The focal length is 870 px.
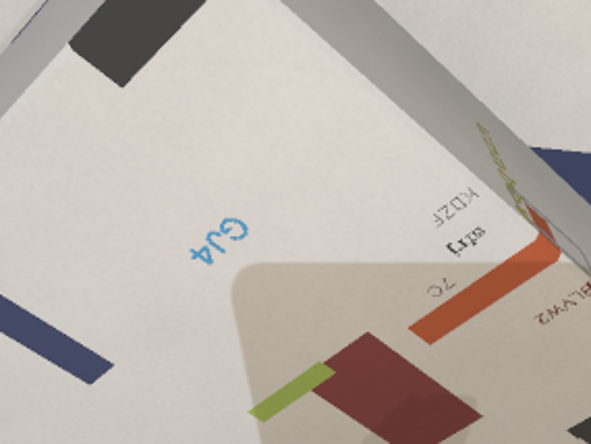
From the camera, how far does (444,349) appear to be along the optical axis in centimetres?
12.3

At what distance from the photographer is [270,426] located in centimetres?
13.0

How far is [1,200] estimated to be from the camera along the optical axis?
102 millimetres

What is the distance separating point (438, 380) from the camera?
0.414ft

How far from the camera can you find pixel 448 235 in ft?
0.362
